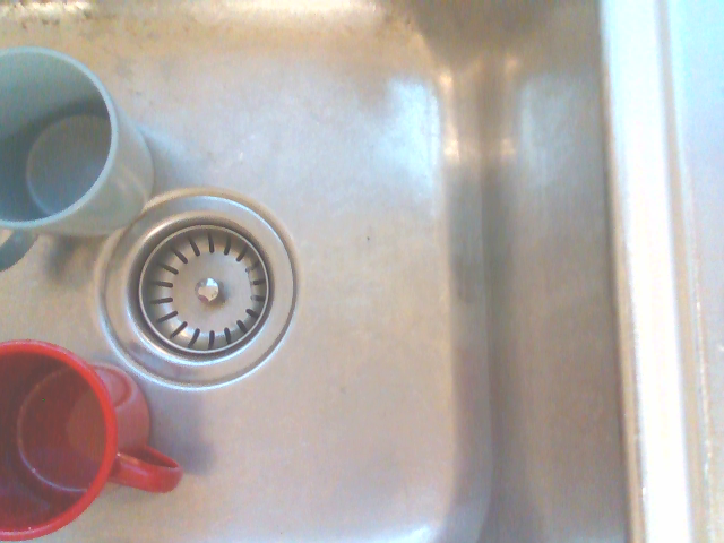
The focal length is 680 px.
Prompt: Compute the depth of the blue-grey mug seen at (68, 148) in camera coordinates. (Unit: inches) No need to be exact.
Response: Roughly 16 in

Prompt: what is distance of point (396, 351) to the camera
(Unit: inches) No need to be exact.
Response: Roughly 16 in

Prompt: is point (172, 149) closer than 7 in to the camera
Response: No

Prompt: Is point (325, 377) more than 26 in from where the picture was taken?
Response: No

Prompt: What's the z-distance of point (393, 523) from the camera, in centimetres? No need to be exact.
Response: Roughly 40 cm

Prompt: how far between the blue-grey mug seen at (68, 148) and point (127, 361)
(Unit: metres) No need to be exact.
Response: Roughly 0.13 m

